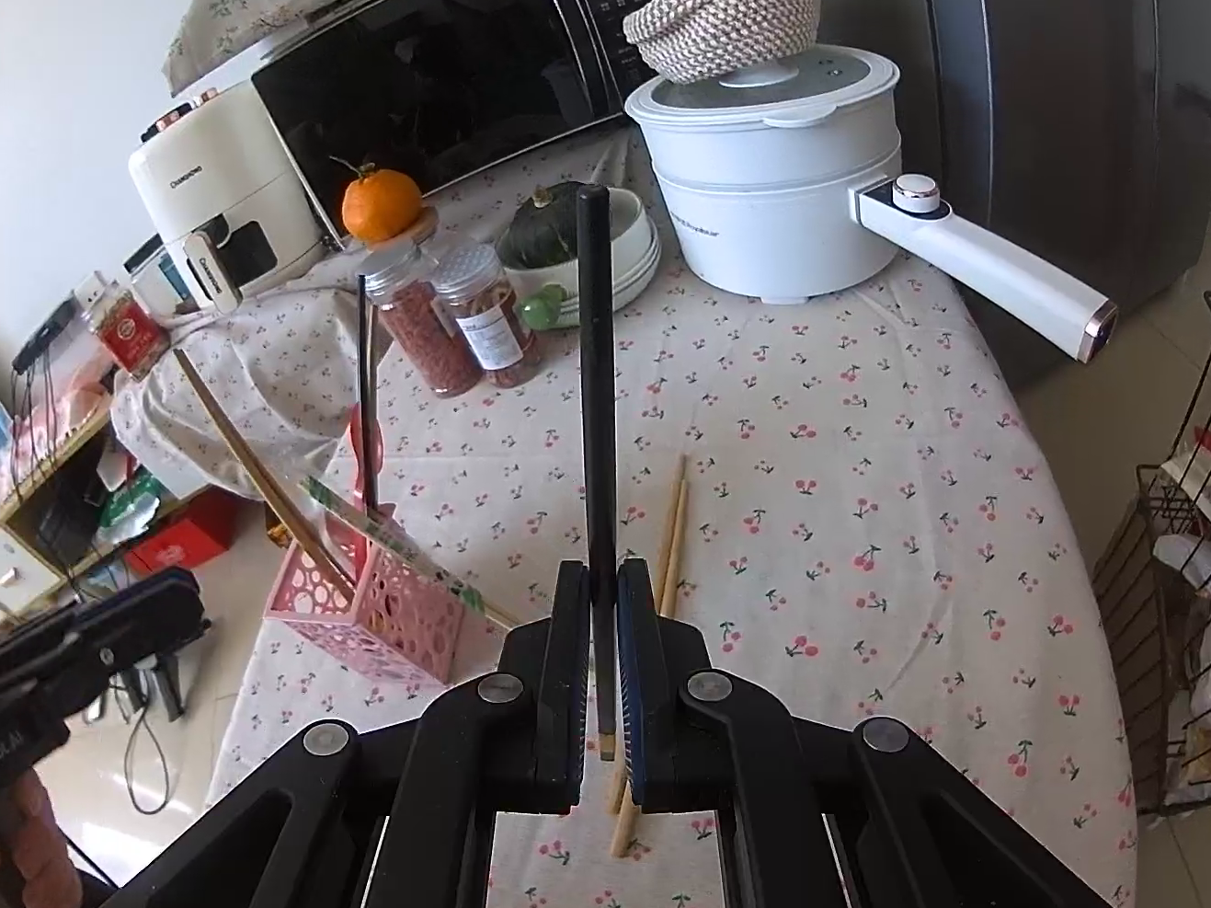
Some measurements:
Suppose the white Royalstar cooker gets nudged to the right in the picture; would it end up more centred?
no
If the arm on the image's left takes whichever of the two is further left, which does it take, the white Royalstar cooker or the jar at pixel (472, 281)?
the jar
